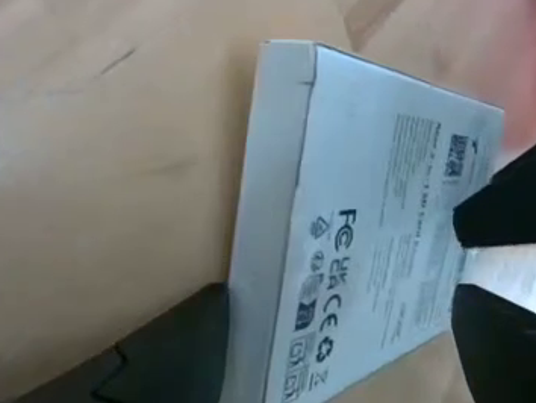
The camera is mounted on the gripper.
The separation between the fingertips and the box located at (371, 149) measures 1.4 in.
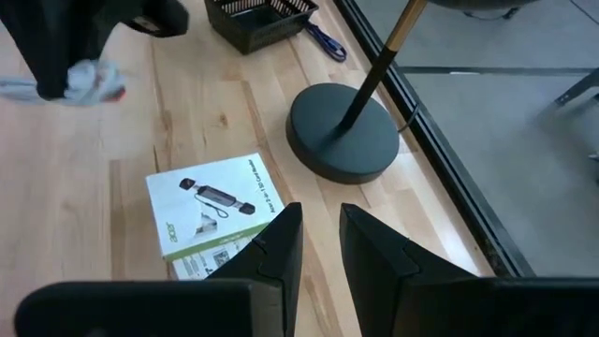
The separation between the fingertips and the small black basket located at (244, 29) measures 15.1 in.
